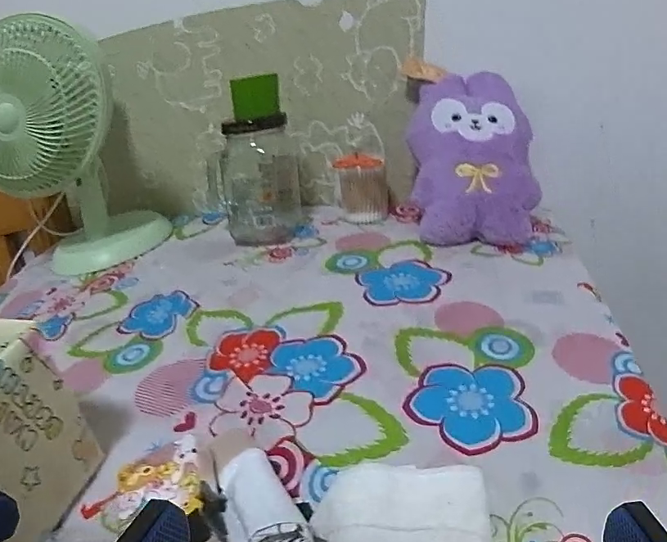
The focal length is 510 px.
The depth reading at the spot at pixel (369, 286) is 44.4 cm.
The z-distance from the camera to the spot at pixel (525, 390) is 29.3 cm.
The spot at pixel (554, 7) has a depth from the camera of 52.5 cm.
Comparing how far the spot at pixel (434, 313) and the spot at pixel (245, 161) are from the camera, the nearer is the spot at pixel (434, 313).
